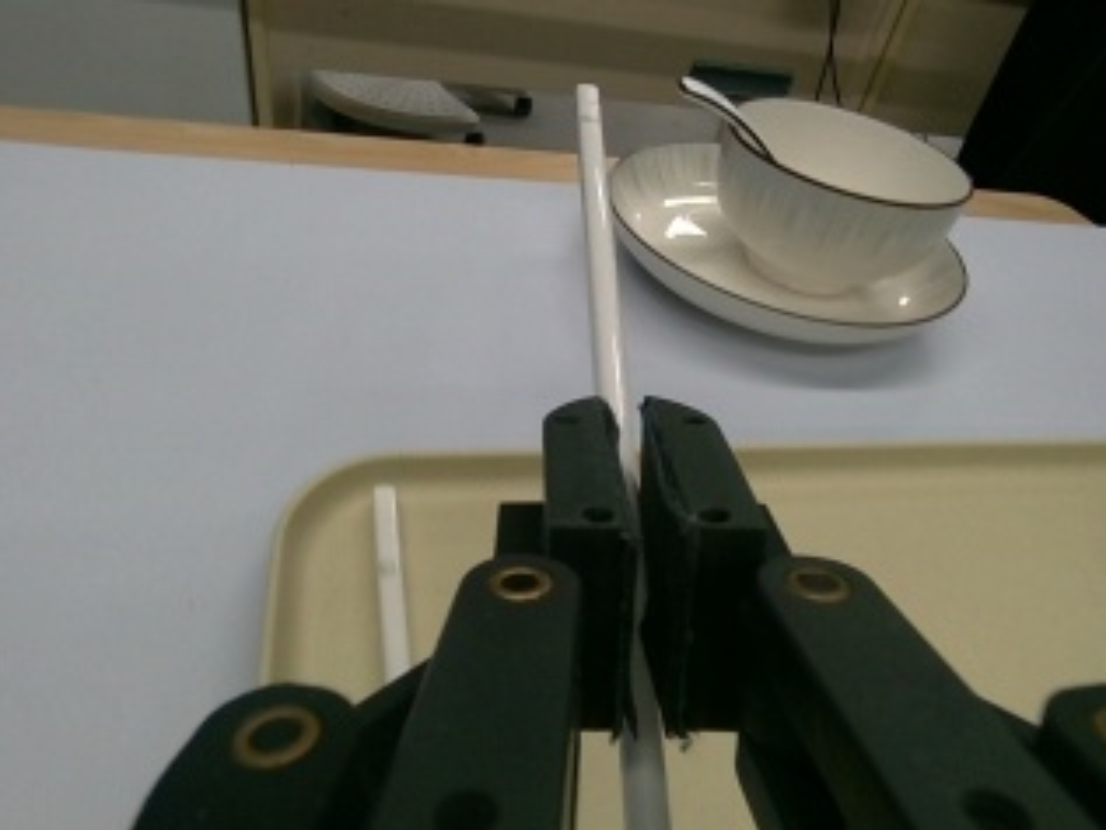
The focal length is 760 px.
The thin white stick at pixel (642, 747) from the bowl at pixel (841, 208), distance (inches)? The distance is about 10.9 inches.
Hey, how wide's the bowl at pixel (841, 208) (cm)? About 10.0 centimetres.
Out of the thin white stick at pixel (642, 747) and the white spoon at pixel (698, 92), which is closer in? It's the thin white stick.
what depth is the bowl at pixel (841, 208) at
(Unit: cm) Estimated at 30.8 centimetres.
